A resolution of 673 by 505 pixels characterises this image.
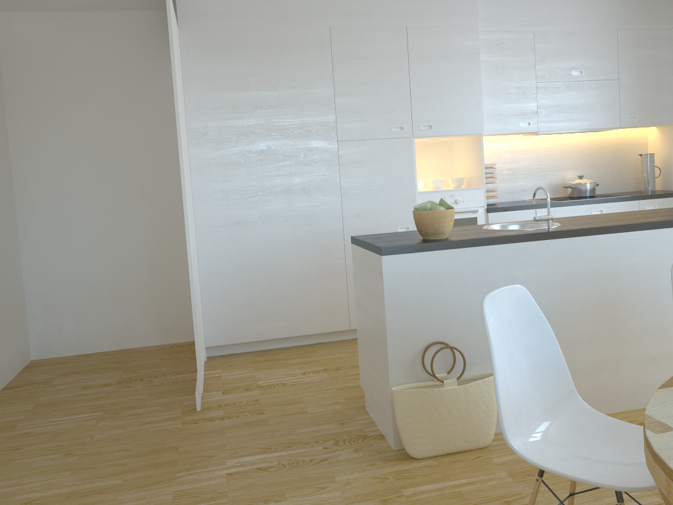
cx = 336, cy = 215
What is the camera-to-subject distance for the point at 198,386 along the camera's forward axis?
3442 mm

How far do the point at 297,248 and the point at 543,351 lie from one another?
2.69 metres

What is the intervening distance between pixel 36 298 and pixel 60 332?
325mm

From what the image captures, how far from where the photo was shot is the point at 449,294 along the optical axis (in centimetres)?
272

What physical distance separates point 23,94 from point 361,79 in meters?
2.61

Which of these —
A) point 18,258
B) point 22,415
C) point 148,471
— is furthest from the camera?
point 18,258

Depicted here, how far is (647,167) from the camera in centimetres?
539

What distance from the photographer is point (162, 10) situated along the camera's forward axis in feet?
15.3

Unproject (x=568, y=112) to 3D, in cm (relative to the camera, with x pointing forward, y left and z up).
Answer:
(502, -200, 89)

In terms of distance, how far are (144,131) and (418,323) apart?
3014 mm

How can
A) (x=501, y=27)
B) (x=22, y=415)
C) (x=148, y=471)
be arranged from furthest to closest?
(x=501, y=27) > (x=22, y=415) > (x=148, y=471)

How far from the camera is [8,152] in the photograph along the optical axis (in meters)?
4.47

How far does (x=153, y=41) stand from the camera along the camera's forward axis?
467 cm

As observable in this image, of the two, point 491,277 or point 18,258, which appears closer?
point 491,277

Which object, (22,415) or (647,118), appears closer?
(22,415)

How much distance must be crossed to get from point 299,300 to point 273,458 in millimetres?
1774

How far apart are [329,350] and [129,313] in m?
1.70

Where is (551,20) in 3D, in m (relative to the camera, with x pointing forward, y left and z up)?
(4.94, -1.82, 1.66)

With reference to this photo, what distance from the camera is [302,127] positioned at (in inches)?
171

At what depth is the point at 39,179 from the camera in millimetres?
4546

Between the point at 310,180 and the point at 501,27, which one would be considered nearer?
the point at 310,180

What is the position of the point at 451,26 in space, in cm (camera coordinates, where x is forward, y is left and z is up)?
(455, -90, 148)

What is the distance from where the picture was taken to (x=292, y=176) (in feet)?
14.3
